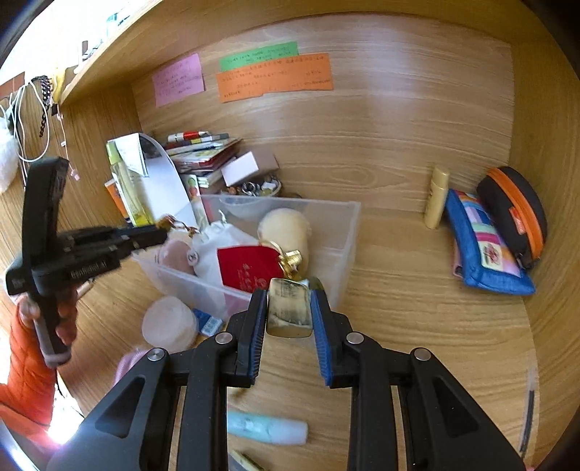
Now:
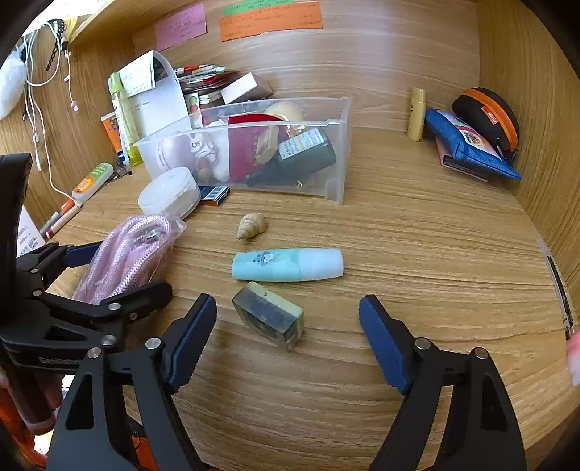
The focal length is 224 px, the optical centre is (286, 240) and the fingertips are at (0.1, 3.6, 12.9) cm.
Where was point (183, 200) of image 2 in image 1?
[181, 340]
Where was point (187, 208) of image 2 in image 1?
[185, 344]
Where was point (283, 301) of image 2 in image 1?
[252, 469]
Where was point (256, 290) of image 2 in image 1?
[235, 457]
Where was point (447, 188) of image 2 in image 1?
[447, 319]
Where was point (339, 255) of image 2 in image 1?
[305, 428]
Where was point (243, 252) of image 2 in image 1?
[232, 410]
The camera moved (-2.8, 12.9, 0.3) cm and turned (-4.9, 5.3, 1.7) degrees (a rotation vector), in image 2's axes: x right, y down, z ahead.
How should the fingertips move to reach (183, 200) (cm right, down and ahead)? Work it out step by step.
In image 1: (181, 340)
Lens distortion: too large to triangulate
Depth ≈ 19.5 cm
Right of the camera ≈ -9.8 cm
Down from the camera ≈ -3.8 cm
Offset = (right, down, depth) - fingertips = (-9.8, -3.8, 19.5) - (0.1, 3.6, 12.9) = (-9.9, -7.4, 6.6) cm
Would closing now pinch that exact spot? no
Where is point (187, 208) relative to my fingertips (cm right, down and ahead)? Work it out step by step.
In image 1: (185, 344)
Lens distortion: too large to triangulate
Depth ≈ 20.0 cm
Right of the camera ≈ -9.6 cm
Down from the camera ≈ -3.2 cm
Offset = (right, down, depth) - fingertips = (-9.6, -3.2, 20.0) - (0.1, 3.6, 12.9) = (-9.7, -6.8, 7.1) cm
Would closing now pinch that exact spot? no
